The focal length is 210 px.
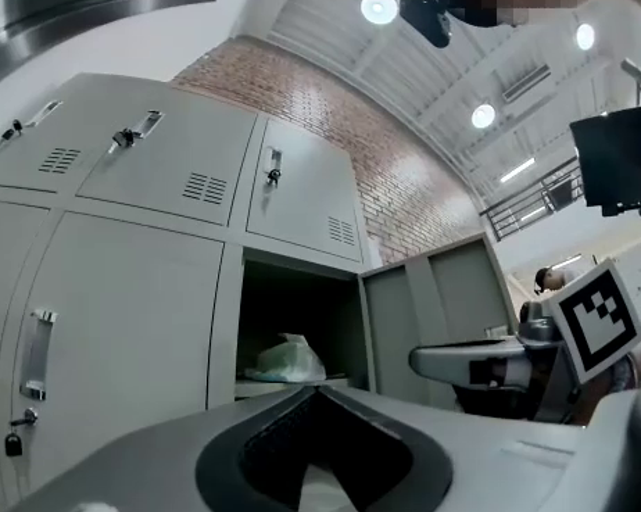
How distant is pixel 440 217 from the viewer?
7.279ft

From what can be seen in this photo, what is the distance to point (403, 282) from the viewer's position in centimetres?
38.1

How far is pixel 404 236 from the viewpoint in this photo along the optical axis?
4.971ft

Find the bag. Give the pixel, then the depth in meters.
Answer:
[285,355], 0.323 meters

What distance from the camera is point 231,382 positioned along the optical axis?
8.58 inches

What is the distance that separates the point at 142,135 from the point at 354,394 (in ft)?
1.707

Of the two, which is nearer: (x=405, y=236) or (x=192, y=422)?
(x=192, y=422)

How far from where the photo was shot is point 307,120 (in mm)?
1566

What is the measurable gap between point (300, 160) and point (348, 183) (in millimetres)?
152

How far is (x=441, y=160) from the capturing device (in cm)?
393.4

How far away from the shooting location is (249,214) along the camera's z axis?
1.178 feet

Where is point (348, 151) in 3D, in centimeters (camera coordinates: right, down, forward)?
(23.3, -85.8, 166.8)

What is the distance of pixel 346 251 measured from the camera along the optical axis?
0.450 metres

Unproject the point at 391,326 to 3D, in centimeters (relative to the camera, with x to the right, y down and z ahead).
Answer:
(13.3, 12.8, 36.0)

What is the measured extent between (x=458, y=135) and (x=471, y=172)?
3.623 ft

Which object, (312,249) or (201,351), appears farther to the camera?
(312,249)

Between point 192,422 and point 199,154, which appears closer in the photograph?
point 192,422

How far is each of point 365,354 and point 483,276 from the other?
0.251 m
